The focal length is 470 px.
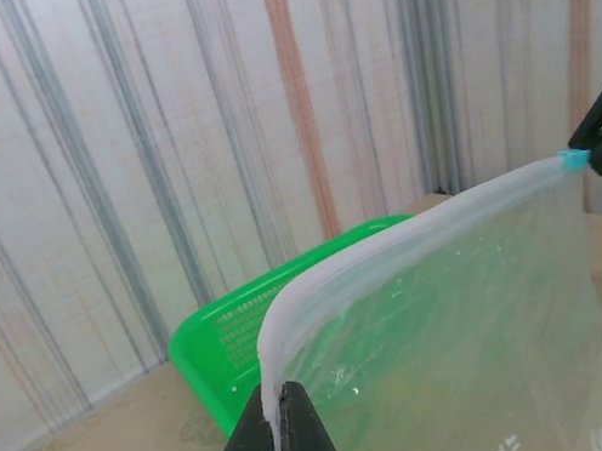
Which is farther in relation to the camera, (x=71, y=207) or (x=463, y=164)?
(x=463, y=164)

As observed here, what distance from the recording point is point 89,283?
59.9 cm

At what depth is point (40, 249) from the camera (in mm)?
557

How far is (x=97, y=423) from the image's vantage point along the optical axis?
564 mm

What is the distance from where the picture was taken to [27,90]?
52.5 centimetres

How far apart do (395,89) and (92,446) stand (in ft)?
2.480

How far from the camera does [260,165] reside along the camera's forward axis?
2.426 ft

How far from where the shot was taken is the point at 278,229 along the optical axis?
0.780 meters

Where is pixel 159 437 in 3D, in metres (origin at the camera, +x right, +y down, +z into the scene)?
(-0.161, 0.242, 0.521)

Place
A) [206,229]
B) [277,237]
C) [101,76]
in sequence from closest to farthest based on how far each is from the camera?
[101,76], [206,229], [277,237]

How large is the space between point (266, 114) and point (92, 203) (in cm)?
29.2

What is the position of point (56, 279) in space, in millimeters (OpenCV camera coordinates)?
(-308, 68, 573)

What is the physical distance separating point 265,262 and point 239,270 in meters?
0.049

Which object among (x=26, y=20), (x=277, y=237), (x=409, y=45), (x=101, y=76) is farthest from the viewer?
(x=409, y=45)

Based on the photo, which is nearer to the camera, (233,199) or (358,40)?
(233,199)

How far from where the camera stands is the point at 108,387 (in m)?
0.635

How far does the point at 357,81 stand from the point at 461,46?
19.9 centimetres

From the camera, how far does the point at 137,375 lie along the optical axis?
2.166 feet

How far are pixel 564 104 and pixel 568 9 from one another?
139 mm

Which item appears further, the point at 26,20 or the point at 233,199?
the point at 233,199

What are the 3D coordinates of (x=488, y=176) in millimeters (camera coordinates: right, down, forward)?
(356, -93, 927)

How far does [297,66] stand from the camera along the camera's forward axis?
755 mm

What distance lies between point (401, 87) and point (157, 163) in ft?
1.640
